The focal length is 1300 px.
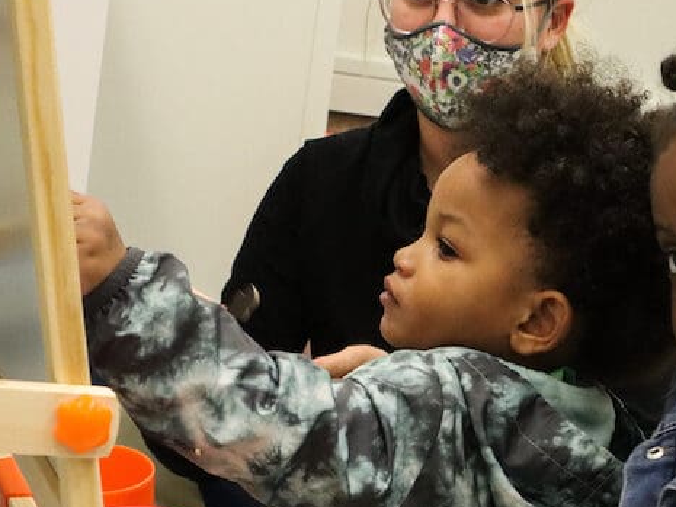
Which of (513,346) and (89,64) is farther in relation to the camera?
(89,64)

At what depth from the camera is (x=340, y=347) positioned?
1.46 metres

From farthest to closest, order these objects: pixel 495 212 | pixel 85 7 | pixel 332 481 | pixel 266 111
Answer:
1. pixel 266 111
2. pixel 85 7
3. pixel 495 212
4. pixel 332 481

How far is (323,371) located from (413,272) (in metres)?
0.20

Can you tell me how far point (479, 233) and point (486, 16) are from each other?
57 centimetres

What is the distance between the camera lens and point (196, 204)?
6.69 feet

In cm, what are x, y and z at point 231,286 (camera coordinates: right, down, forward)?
(-12, 4, 155)

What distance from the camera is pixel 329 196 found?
1.53m

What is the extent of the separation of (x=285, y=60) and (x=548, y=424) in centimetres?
126

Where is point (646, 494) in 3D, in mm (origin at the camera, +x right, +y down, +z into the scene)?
(205, 160, 852)

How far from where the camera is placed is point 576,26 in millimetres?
1600

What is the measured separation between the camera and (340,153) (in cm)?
156

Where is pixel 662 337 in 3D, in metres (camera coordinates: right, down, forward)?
(0.25, 0.06, 0.97)

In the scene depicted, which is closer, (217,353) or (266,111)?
(217,353)

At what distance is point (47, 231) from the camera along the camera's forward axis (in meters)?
0.58

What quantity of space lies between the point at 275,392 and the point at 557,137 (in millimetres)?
330

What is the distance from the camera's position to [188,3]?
1.99m

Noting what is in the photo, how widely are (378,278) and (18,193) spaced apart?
85 cm

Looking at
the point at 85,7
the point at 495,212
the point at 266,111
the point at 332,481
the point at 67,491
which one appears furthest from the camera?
the point at 266,111

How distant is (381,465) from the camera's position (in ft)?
2.58

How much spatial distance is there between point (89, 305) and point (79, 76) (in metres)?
0.72

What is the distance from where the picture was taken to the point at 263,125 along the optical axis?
2.04m

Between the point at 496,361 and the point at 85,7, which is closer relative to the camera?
the point at 496,361
